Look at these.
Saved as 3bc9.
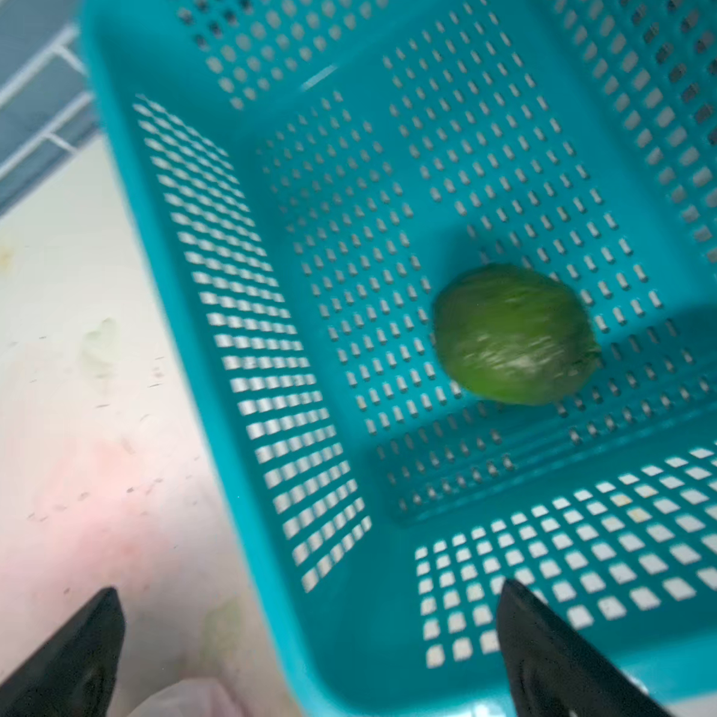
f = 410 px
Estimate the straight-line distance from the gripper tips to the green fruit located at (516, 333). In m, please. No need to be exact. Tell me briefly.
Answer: Roughly 0.15 m.
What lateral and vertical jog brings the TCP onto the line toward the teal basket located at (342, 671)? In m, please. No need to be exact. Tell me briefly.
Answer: Adjust 0.02 m to the right and 0.08 m down.
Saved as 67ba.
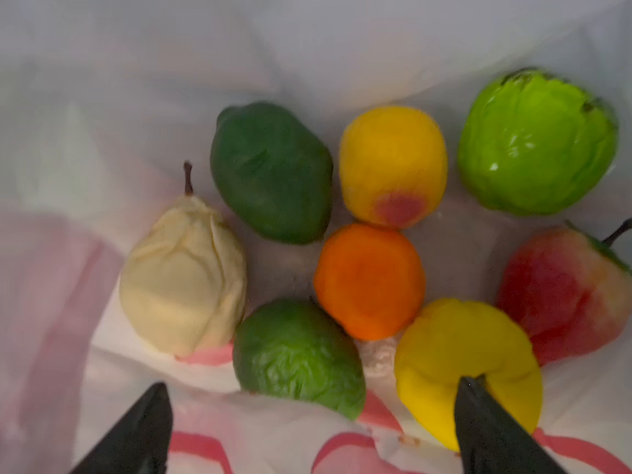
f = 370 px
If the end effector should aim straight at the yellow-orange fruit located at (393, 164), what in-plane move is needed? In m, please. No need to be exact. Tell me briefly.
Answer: 0.05 m to the right and 0.01 m up should do it.
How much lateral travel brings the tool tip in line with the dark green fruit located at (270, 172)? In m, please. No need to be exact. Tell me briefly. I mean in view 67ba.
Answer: 0.02 m to the left, approximately.
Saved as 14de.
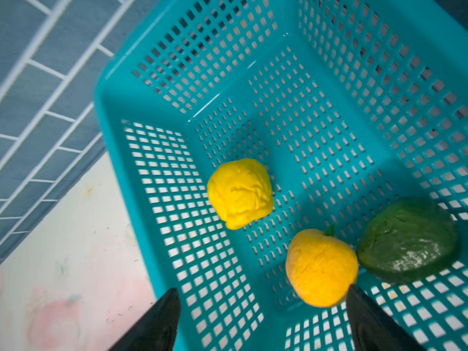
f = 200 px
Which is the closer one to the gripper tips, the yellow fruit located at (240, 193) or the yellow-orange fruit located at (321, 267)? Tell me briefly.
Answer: Go with the yellow-orange fruit.
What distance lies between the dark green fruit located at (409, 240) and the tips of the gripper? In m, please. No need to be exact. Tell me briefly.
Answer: That's about 0.12 m.
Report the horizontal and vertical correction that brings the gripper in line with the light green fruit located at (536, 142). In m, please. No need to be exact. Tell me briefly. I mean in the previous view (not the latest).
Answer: Correction is 0.12 m to the right and 0.02 m up.
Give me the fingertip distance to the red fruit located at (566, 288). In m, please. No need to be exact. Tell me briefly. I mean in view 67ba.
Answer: The red fruit located at (566, 288) is 0.17 m away.
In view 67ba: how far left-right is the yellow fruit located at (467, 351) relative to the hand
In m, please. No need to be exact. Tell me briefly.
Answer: It comes to 0.08 m to the right.
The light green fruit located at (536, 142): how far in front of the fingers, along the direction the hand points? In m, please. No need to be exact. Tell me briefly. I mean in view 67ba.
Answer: Estimated 0.11 m.
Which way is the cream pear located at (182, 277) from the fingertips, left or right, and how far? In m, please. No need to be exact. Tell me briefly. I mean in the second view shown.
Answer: Best guess: 0.06 m to the left.
